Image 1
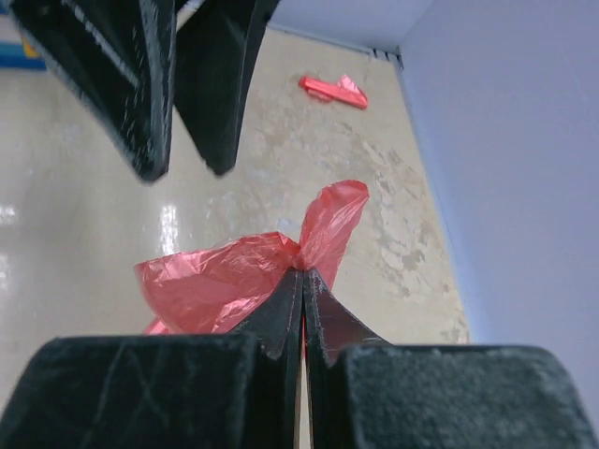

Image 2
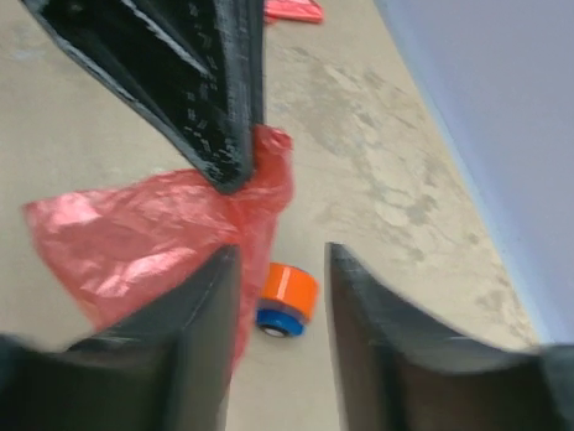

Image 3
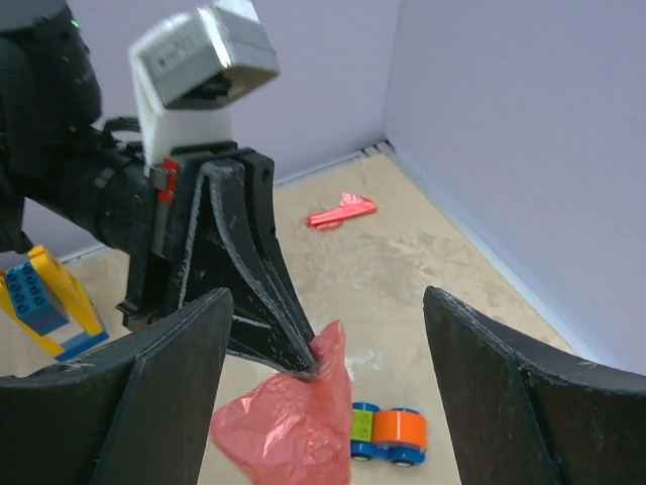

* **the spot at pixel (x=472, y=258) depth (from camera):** 63.6 centimeters
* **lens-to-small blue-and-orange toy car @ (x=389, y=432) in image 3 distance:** 42.3 centimeters
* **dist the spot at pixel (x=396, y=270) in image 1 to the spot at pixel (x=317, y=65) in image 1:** 36.6 centimeters
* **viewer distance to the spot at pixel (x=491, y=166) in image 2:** 59.2 centimeters
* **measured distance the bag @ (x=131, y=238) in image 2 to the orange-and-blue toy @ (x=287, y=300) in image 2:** 26.0 centimeters
